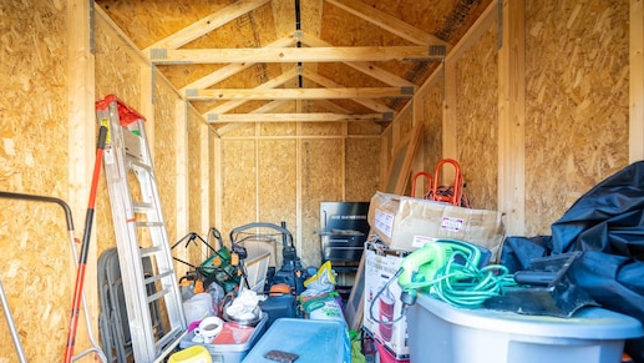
Along the camera's viewing axis, the gray plastic lid located at <537, 323> is 73.1 centimeters out.
